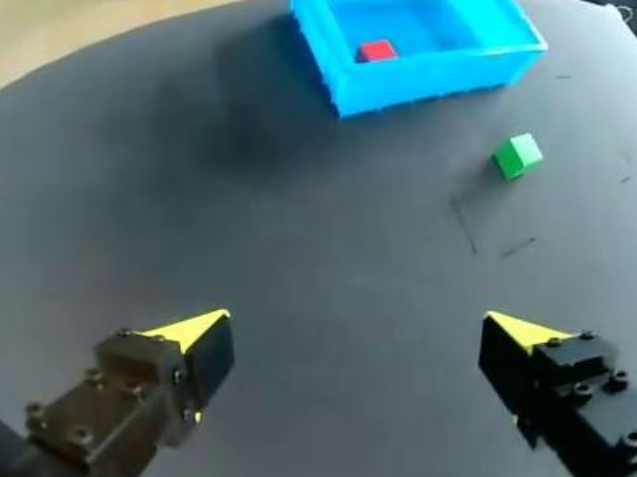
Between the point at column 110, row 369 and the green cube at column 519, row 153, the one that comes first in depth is the point at column 110, row 369.
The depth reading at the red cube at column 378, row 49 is 10.5 inches.
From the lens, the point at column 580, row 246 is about 10.8 inches away.
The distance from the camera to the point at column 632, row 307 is 10.3 inches.
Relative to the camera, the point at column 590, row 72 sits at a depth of 13.6 inches.
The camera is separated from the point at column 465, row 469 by 8.7 inches.
